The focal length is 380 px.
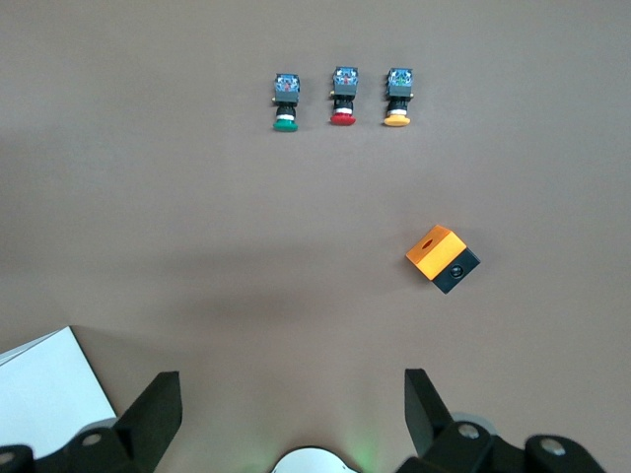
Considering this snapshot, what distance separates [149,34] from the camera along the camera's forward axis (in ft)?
1.889

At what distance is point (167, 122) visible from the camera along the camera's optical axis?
1.962 ft

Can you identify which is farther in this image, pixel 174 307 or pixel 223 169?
pixel 174 307

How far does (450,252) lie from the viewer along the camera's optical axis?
0.552 meters

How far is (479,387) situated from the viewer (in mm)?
670

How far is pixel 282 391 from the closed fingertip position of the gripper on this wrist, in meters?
0.557

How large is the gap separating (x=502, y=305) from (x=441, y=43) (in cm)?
43.5

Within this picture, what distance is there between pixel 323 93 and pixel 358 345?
42.0cm

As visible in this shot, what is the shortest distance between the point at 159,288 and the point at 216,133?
27.6 cm

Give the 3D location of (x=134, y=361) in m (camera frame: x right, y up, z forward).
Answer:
(-0.323, -0.217, 0.667)

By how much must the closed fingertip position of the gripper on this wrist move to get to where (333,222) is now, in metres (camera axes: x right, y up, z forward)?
(0.037, 0.085, 0.459)

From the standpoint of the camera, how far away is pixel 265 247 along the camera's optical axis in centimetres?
63.1

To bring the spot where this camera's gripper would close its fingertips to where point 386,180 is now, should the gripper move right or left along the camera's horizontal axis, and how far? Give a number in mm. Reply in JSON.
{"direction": "right", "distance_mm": 121}

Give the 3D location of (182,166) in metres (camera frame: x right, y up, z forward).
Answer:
(-0.216, 0.115, 0.609)

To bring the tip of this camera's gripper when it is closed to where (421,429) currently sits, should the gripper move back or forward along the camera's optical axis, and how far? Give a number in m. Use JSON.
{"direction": "back", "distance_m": 0.038}

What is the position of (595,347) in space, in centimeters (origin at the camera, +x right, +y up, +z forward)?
(48.0, -19.0, 65.5)

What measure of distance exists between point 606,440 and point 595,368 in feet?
0.481

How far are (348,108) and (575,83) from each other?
13.93 inches

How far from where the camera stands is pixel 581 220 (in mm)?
617

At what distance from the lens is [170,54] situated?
581 millimetres

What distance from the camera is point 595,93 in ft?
1.913

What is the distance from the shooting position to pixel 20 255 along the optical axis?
636 mm

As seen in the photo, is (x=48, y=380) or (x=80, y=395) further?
(x=80, y=395)

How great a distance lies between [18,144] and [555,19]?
85.5 centimetres
